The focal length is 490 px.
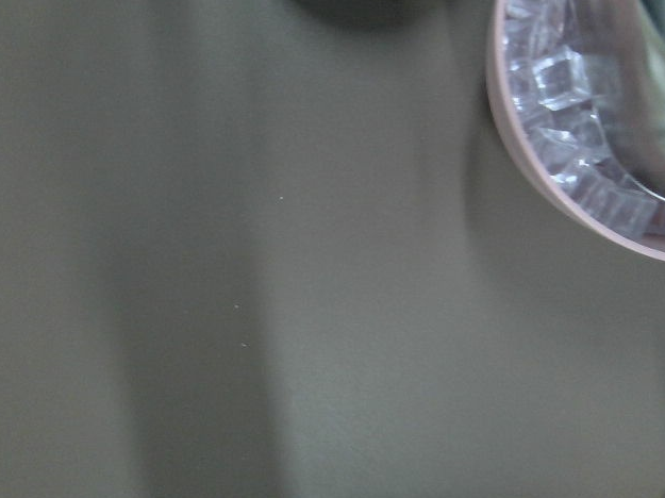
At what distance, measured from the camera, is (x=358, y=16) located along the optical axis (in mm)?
303

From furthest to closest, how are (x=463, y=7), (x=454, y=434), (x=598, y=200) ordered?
1. (x=454, y=434)
2. (x=463, y=7)
3. (x=598, y=200)

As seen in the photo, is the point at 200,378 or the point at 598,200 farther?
the point at 200,378

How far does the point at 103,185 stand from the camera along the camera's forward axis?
310 mm

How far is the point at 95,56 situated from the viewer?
0.304 m

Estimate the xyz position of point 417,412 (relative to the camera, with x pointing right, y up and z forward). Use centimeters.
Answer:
(5.6, -10.7, 32.3)

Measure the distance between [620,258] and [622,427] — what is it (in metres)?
0.113

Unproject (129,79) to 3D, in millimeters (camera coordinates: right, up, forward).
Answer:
(-126, 105, 305)

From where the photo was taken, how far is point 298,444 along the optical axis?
12.74 inches

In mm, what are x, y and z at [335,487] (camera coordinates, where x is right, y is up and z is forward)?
(2, -158, 326)

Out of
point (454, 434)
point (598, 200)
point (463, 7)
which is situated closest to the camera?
point (598, 200)

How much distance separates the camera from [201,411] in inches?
12.67

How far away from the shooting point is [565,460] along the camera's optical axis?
12.80 inches

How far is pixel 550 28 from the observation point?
0.257 metres

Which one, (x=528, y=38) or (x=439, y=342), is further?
(x=439, y=342)

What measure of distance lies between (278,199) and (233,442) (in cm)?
16.1

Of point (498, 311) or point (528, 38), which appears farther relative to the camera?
point (498, 311)

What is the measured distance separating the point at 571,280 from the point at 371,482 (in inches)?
7.31

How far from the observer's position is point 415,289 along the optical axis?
0.317 metres

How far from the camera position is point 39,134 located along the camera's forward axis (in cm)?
30.8

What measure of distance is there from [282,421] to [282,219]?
13.2 cm

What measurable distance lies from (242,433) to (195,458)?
0.035 metres

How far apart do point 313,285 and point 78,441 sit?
7.27 inches
